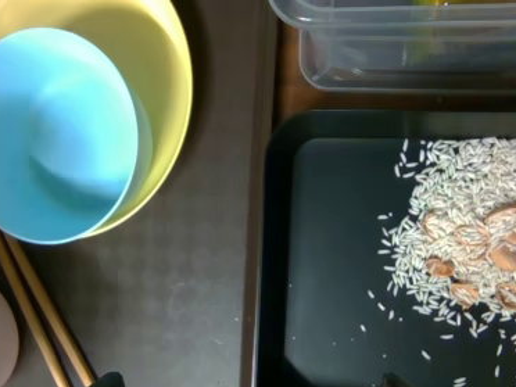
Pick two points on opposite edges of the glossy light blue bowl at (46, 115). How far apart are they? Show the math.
Physical size ≈ 12.1 cm
Opposite edges: (47, 28), (47, 243)
Apparent size = 243 - 28 = 215 px
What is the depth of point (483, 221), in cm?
24.8
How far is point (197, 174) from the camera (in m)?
0.286
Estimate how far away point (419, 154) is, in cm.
25.4
